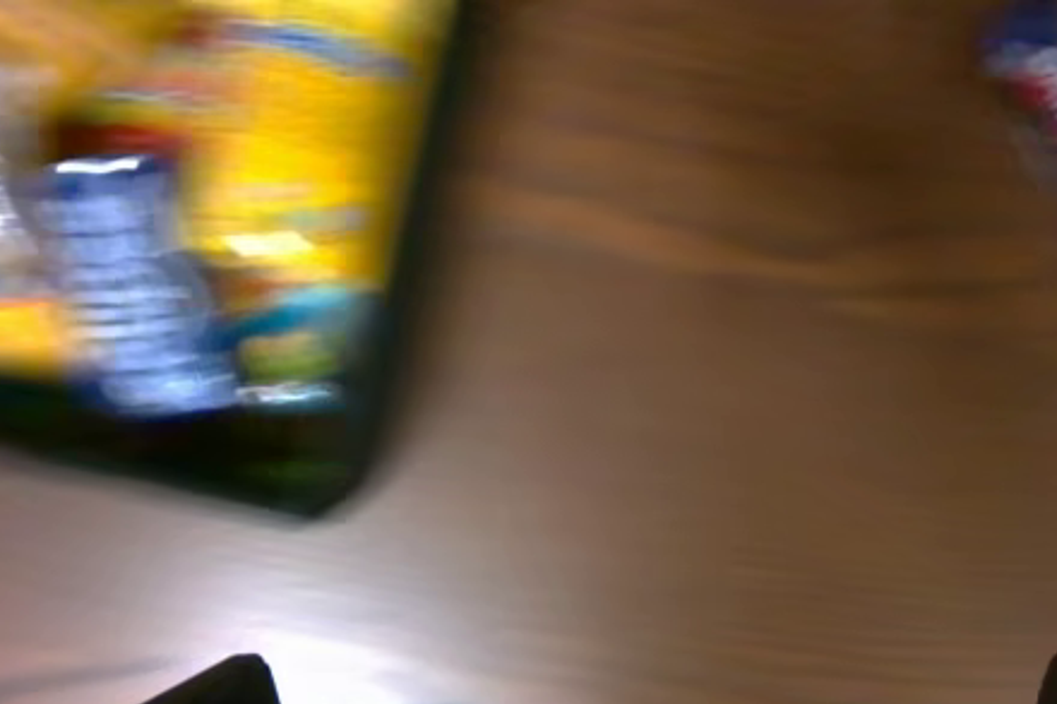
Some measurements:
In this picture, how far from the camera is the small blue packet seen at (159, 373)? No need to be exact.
around 24 centimeters
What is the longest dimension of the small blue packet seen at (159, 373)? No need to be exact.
around 8 centimeters
